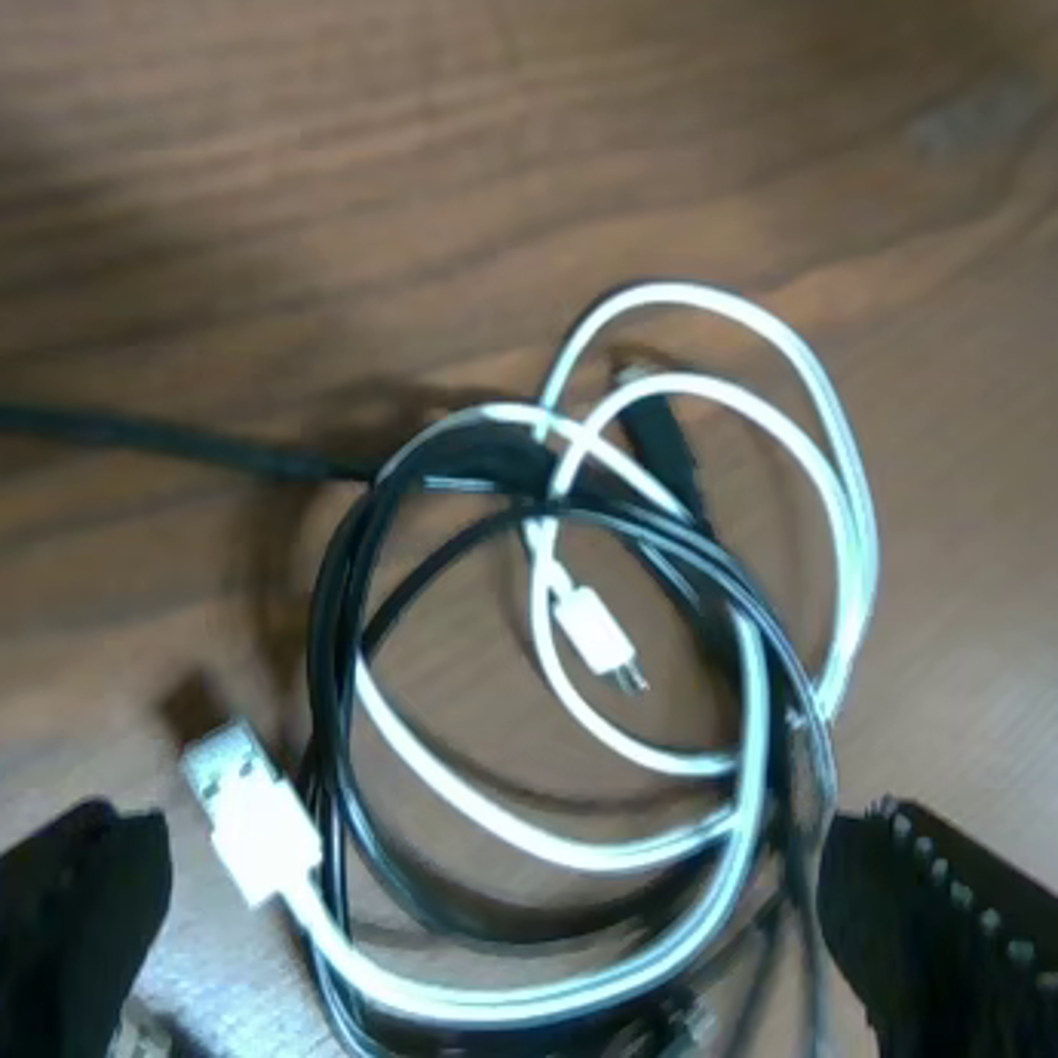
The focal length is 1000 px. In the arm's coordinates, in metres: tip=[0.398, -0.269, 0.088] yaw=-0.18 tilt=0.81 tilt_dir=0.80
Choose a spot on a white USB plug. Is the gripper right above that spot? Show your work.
White USB plug: pixel (243, 789)
Spot straight below the gripper: (259, 794)
Offset right in the image ≈ -0.002 m
Offset up in the image ≈ 0.001 m
Image right, in the arm's axes = (cos(yaw), sin(yaw)) = (cos(-0.18), sin(-0.18)) = (0.984, -0.179)
Image up, in the arm's axes = (-sin(yaw), cos(yaw)) = (0.179, 0.984)
Move = offset right × image right + offset up × image up = -0.002 × (0.984, -0.179) + 0.001 × (0.179, 0.984) = (-0.002, 0.001) m
New position = tip + move = (0.398, -0.269) + (-0.002, 0.001) = (0.396, -0.268) m
Distance to move = √((-0.002)² + 0.001²) = 0.002 m
Lined up (within 0.02 m)? 0.002 < 0.02, so yes
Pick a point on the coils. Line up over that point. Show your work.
Coils: pixel (559, 691)
Spot straight below the gripper: (259, 794)
Offset right in the image ≈ 0.066 m
Offset up in the image ≈ 0.017 m
Image right, in the arm's axes = (cos(yaw), sin(yaw)) = (cos(-0.18), sin(-0.18)) = (0.984, -0.179)
Image up, in the arm's axes = (-sin(yaw), cos(yaw)) = (0.179, 0.984)
Move = offset right × image right + offset up × image up = 0.066 × (0.984, -0.179) + 0.017 × (0.179, 0.984) = (0.068, 0.005) m
New position = tip + move = (0.398, -0.269) + (0.068, 0.005) = (0.466, -0.264) m
Distance to move = √(0.068² + 0.005²) = 0.068 m
Lined up before the move (within 0.02 m)? 0.068 ≥ 0.02, so no
